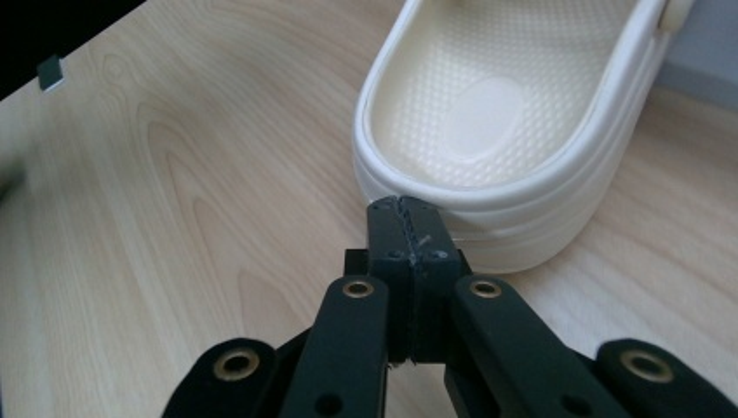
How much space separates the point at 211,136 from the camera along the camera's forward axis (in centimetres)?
23.2

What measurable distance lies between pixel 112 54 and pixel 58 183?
0.443 feet

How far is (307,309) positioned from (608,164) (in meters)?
0.12

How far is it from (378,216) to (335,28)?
19.7 cm

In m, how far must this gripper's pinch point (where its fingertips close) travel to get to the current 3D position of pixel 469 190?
0.02

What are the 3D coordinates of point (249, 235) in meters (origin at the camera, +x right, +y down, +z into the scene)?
(-0.058, 0.014, 0.187)

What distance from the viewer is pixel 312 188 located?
0.624ft

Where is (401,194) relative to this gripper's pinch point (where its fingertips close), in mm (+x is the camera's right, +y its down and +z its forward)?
(2, -11, 7)

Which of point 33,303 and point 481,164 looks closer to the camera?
point 481,164

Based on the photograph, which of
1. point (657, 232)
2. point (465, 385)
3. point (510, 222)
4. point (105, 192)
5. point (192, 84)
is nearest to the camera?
point (465, 385)

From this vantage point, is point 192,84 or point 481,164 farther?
point 192,84

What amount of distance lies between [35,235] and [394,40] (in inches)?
9.65

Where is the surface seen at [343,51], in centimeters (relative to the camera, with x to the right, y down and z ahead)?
(-1.5, -9.9, 23.7)

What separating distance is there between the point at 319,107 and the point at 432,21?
0.08 m

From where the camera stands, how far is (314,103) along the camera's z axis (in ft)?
0.72

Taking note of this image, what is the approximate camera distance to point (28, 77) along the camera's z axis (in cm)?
35.4

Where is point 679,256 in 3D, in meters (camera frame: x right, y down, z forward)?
(0.109, 0.017, 0.131)

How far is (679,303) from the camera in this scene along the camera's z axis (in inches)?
4.89

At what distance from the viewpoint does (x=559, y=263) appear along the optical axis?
14.1 centimetres

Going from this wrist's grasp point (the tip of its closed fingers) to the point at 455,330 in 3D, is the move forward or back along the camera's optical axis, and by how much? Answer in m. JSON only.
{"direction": "back", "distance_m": 0.036}

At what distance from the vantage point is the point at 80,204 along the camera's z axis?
235mm

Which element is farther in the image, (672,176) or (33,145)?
(33,145)

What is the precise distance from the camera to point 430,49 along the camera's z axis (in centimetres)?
17.8

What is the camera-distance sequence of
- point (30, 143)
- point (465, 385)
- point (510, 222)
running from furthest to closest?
point (30, 143) > point (510, 222) > point (465, 385)

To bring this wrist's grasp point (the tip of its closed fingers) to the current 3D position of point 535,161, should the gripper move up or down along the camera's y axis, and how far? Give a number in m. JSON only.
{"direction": "up", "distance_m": 0.023}

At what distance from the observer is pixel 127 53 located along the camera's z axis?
0.32m

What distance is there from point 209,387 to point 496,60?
17.4 cm
